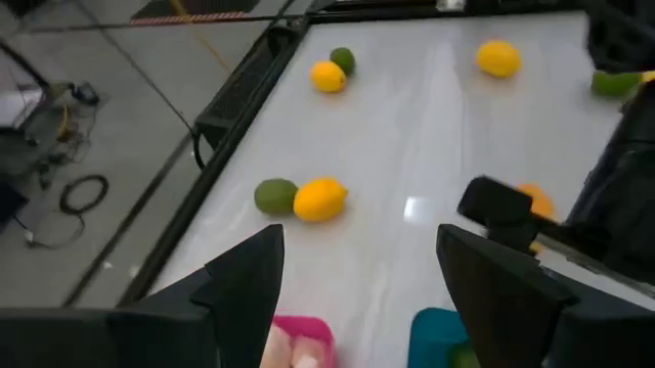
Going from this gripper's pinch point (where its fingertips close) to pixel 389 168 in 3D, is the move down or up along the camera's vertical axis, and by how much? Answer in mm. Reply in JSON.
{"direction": "up", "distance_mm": 46}

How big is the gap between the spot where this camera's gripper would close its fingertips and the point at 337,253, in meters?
0.30

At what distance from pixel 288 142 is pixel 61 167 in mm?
2200

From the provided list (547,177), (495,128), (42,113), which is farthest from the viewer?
(42,113)

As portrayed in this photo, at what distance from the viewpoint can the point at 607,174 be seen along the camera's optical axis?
0.655 feet

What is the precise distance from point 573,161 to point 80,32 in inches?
171.00

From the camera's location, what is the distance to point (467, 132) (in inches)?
18.72

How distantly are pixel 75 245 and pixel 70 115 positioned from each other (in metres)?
1.29

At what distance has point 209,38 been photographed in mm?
2684

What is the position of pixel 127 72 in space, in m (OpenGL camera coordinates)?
(-1.618, 0.921, -2.621)

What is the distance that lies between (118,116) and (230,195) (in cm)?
226.0

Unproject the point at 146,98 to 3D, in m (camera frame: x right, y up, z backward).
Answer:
(-1.297, 0.628, -2.328)

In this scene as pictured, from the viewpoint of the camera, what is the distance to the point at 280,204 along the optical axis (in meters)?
0.43

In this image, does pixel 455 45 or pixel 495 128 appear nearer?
pixel 495 128

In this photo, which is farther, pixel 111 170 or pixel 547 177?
pixel 111 170

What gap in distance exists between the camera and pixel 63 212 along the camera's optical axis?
1790 mm

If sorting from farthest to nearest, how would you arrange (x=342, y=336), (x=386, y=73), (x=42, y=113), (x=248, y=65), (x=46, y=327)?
(x=42, y=113) > (x=248, y=65) > (x=386, y=73) > (x=342, y=336) > (x=46, y=327)

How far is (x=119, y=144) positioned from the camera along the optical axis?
81.29 inches

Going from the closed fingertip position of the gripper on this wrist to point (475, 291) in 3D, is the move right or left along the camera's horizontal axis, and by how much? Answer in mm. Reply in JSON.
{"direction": "right", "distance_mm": 26}

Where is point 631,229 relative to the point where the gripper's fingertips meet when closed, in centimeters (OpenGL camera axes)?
(15.5, -0.4, -7.0)

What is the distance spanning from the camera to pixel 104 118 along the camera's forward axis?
2.28m

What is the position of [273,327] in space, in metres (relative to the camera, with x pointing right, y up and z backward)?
(-0.052, -0.128, -0.301)

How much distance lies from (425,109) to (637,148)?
1.128 feet

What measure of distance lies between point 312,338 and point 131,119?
93.92 inches

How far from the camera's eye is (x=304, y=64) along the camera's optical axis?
0.67 metres

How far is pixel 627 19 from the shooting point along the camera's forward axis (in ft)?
0.64
